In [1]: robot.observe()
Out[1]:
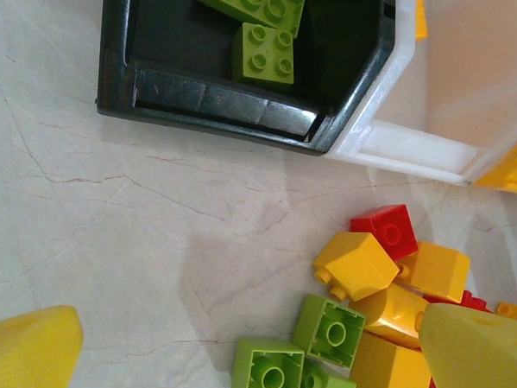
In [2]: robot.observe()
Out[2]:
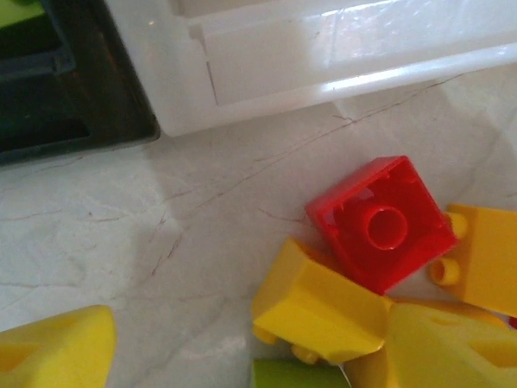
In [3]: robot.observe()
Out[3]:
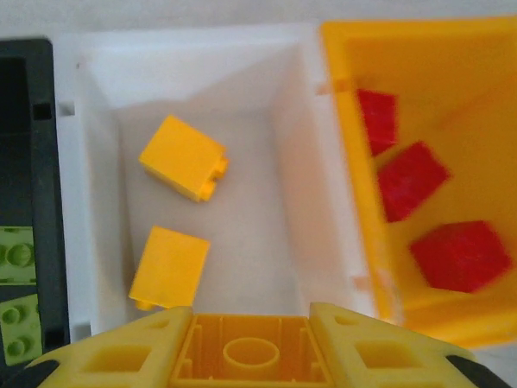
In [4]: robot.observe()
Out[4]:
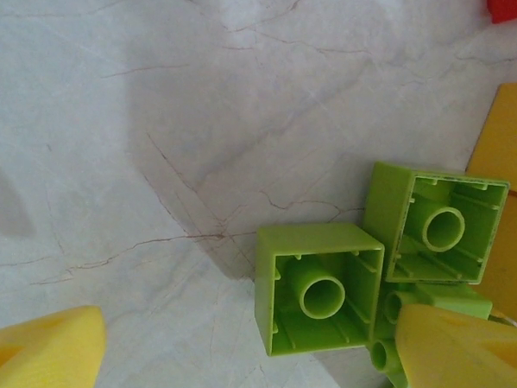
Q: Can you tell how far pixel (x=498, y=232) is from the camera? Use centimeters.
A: 12.0
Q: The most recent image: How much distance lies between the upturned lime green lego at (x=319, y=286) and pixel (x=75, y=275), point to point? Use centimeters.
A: 7.4
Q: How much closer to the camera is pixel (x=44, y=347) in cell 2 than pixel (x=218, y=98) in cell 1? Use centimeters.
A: 9.0
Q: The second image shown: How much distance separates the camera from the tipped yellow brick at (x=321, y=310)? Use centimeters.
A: 9.3
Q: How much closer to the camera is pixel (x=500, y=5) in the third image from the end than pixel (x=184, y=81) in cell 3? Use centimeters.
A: 9.6
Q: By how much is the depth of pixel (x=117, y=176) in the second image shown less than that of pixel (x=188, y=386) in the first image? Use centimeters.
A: 6.2
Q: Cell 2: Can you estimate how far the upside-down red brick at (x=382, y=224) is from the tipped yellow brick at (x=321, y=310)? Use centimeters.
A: 3.2
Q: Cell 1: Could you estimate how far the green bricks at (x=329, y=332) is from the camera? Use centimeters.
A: 20.0
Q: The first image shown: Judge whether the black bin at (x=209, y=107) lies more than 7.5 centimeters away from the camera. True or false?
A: true
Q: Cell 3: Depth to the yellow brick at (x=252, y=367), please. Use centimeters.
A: 7.5
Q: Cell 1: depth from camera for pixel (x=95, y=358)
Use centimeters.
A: 16.1
